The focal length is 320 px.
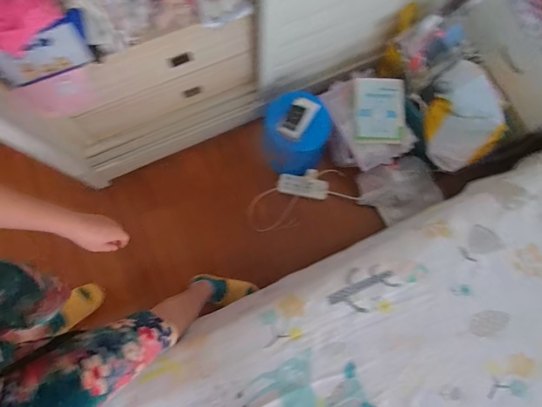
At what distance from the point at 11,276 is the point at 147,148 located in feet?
2.352

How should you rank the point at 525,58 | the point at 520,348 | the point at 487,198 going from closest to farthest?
the point at 520,348 < the point at 487,198 < the point at 525,58

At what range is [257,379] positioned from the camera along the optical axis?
750 millimetres

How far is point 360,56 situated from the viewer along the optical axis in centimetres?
127.4

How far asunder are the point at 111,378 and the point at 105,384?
0.57 inches

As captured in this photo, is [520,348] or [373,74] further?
[373,74]

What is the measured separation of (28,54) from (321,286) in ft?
2.946

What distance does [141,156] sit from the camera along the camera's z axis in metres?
1.221

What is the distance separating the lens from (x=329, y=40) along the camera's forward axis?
3.557ft

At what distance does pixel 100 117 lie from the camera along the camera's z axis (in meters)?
1.053

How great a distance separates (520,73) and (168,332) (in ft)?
4.271

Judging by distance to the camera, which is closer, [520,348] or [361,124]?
[520,348]

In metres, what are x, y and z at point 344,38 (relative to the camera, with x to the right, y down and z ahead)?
(0.256, -0.580, 1.108)

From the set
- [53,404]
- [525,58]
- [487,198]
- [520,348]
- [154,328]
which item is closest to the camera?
[53,404]

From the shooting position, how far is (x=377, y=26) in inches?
45.14

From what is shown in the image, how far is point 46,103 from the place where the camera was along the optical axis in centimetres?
87.3

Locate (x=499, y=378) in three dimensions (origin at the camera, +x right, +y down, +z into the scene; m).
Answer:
(0.557, 0.426, 0.770)

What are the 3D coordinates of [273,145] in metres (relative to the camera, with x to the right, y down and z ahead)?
(0.010, -0.232, 1.261)

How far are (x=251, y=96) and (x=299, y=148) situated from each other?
0.291 m

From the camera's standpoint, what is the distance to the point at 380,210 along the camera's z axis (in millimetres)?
1287

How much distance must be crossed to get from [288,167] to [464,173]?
27.86 inches

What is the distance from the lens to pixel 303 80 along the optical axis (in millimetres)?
1255
